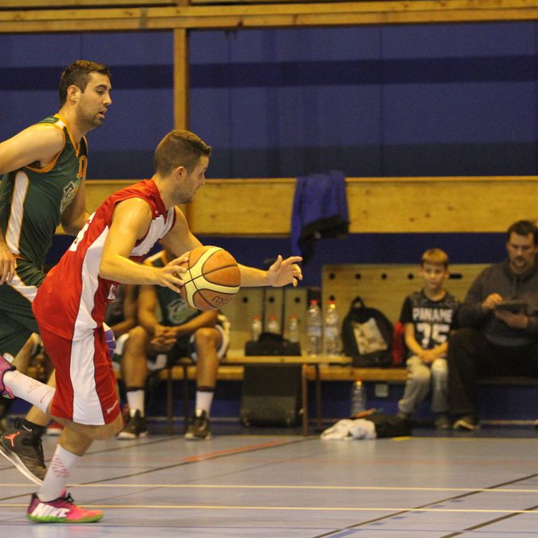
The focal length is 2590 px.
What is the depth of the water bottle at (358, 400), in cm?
1878.1
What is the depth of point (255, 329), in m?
19.906
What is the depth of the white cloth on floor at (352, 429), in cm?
1675.0
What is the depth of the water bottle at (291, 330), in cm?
1996.9
